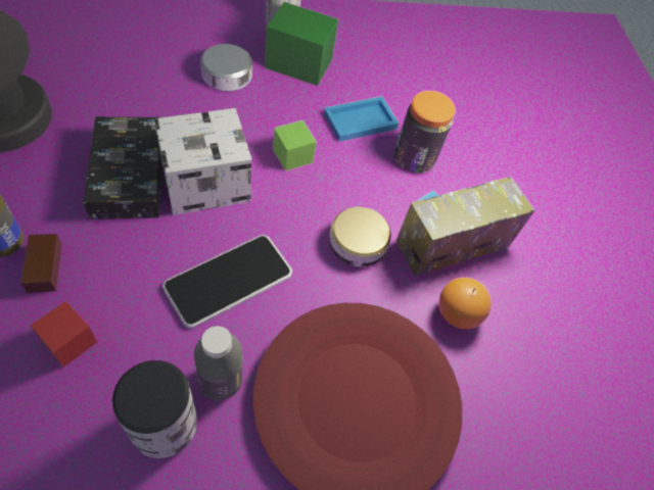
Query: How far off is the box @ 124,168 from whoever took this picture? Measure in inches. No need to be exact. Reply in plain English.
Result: In camera coordinates, the box @ 124,168 has a depth of 31 in.
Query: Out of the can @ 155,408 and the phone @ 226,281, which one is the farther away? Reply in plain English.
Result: Of the can @ 155,408 and the phone @ 226,281, the one farther from the camera is the phone.
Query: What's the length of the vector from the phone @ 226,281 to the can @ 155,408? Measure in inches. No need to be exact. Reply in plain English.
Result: Taking depth into account, the phone @ 226,281 and the can @ 155,408 are 9 in apart.
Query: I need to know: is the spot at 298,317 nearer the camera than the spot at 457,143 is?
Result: yes
